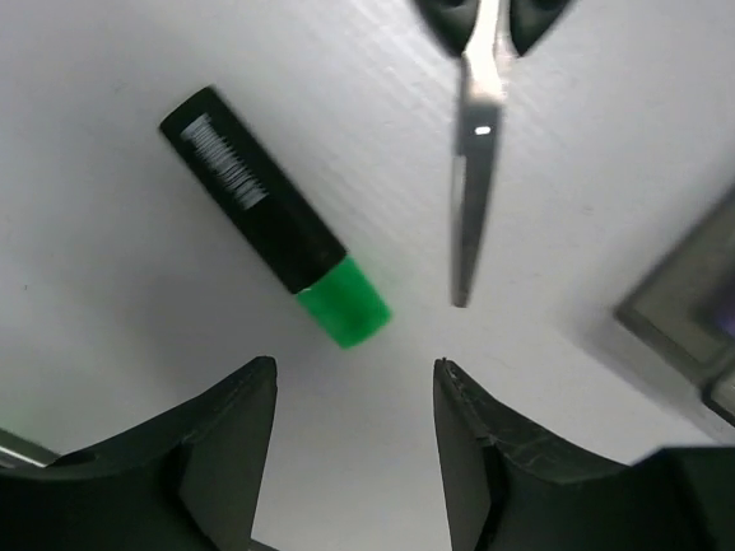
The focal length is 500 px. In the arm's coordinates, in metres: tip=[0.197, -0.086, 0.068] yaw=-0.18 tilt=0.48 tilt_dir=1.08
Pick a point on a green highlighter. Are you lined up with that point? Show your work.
Green highlighter: pixel (240, 174)
Going straight down, the gripper lands at: (338, 306)
Offset right in the image ~ -0.031 m
Offset up in the image ~ 0.049 m
Image right, in the arm's axes = (cos(yaw), sin(yaw)) = (cos(-0.18), sin(-0.18)) = (0.984, -0.179)
Image up, in the arm's axes = (-sin(yaw), cos(yaw)) = (0.179, 0.984)
Move = offset right * image right + offset up * image up = -0.031 * (0.984, -0.179) + 0.049 * (0.179, 0.984) = (-0.022, 0.054) m
New position = tip + move = (0.197, -0.086) + (-0.022, 0.054) = (0.175, -0.032) m
Distance to move = sqrt((-0.022)**2 + 0.054**2) = 0.058 m
Lined up (within 0.02 m)? 0.058 >= 0.02, so no
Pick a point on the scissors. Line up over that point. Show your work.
Scissors: pixel (474, 28)
Going straight down, the gripper lands at: (338, 306)
Offset right in the image ~ 0.048 m
Offset up in the image ~ 0.094 m
Image right, in the arm's axes = (cos(yaw), sin(yaw)) = (cos(-0.18), sin(-0.18)) = (0.984, -0.179)
Image up, in the arm's axes = (-sin(yaw), cos(yaw)) = (0.179, 0.984)
Move = offset right * image right + offset up * image up = 0.048 * (0.984, -0.179) + 0.094 * (0.179, 0.984) = (0.064, 0.084) m
New position = tip + move = (0.197, -0.086) + (0.064, 0.084) = (0.261, -0.002) m
Distance to move = sqrt(0.064**2 + 0.084**2) = 0.106 m
Lined up already (within 0.02 m)? 0.106 >= 0.02, so no
